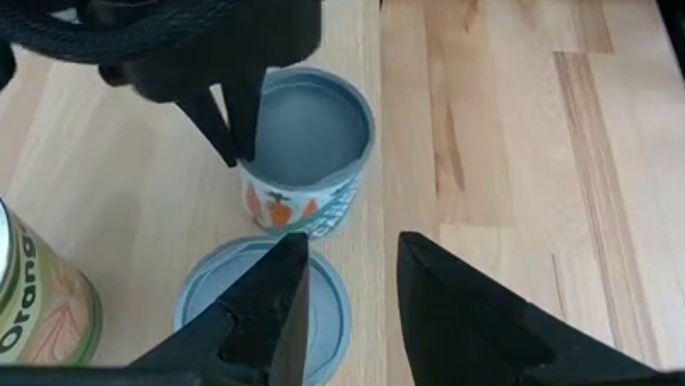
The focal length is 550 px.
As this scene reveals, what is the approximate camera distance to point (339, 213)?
0.829ft

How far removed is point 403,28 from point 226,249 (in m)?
0.256

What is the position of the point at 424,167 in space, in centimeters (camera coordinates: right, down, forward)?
(5.1, -1.7, 35.7)

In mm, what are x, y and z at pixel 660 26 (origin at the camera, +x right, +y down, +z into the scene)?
(245, -129, 436)

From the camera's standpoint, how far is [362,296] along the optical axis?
26.9 cm

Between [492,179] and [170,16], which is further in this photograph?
[492,179]

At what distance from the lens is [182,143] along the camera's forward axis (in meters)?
0.295

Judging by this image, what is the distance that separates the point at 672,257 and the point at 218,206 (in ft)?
0.892

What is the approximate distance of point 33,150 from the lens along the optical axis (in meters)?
0.283

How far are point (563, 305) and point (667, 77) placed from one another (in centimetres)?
20.4

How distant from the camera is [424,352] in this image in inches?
3.55

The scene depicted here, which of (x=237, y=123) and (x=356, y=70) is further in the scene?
(x=356, y=70)

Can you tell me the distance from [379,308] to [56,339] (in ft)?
0.463

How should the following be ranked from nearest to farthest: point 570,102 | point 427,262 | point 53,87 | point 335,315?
point 427,262
point 335,315
point 53,87
point 570,102

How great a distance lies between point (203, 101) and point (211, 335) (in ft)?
0.488

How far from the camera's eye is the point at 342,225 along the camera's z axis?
0.933 feet

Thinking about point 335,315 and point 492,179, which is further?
point 492,179

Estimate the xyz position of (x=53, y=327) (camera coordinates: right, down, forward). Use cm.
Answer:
(-10.9, 5.1, 20.3)

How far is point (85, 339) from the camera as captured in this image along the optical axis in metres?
0.234

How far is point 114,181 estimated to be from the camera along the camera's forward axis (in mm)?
281

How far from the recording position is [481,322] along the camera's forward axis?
0.072 meters

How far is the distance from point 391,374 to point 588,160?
7.64 inches

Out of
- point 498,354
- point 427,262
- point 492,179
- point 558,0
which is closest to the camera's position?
point 498,354
